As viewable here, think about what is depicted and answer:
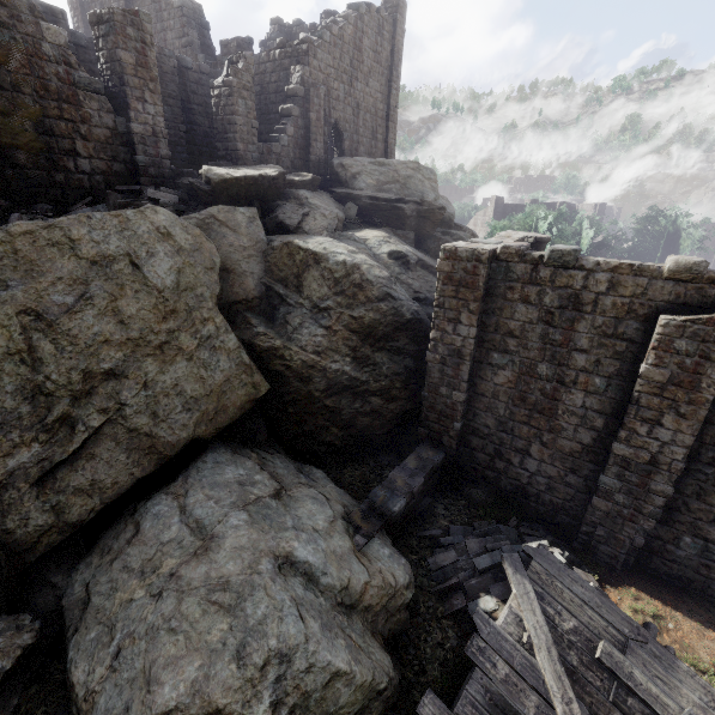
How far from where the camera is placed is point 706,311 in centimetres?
766

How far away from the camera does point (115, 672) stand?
18.8ft

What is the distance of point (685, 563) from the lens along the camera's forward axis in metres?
9.10

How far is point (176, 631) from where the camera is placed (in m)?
5.93

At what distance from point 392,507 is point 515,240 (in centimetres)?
882

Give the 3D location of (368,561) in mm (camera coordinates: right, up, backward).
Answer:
(234, -4292, -7957)

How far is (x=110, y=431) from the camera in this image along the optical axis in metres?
8.62

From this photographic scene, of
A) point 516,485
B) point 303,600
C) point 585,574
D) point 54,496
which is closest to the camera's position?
point 303,600

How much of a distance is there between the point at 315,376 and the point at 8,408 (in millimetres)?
7037

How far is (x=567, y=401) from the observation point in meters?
9.69

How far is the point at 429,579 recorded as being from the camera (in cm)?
894

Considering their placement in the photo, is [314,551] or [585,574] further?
[585,574]

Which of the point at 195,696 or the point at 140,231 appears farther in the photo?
the point at 140,231

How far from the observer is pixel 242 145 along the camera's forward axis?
17.2 meters

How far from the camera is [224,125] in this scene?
1696cm

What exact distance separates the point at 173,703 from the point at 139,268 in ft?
28.7

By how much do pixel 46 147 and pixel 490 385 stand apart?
1480cm

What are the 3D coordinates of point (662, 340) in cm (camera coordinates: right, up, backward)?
(634, 34, -788)

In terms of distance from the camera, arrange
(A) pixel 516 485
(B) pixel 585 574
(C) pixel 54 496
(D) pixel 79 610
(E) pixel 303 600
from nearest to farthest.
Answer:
(E) pixel 303 600
(D) pixel 79 610
(C) pixel 54 496
(B) pixel 585 574
(A) pixel 516 485

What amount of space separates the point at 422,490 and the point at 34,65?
16087 mm

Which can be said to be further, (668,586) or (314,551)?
(668,586)

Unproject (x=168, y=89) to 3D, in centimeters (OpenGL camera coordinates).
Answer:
(-907, 1286, -1884)

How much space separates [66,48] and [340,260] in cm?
1004
